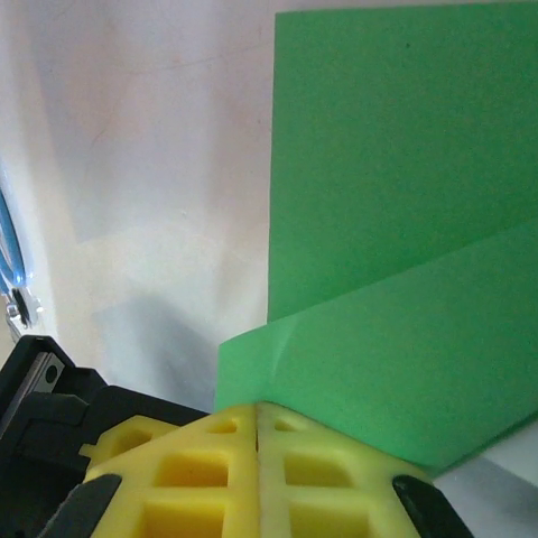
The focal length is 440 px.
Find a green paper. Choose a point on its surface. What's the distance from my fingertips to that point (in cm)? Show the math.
Where the fingertips would meet: at (257, 426), depth ≈ 9.4 cm
Green paper: at (428, 361), depth ≈ 6.5 cm
Forward = object depth - fingertip depth = 6.5 - 9.4 = -2.9 cm
Right of the fingertips ≈ 2.5 cm
Down from the fingertips ≈ -2.0 cm
Straight-line distance = √(forward² + right² + down²) = √((-2.9)² + 2.5² + (-2.0)²) = 4.3 cm
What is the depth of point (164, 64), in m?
0.123
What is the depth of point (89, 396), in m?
0.164
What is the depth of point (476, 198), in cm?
6.4
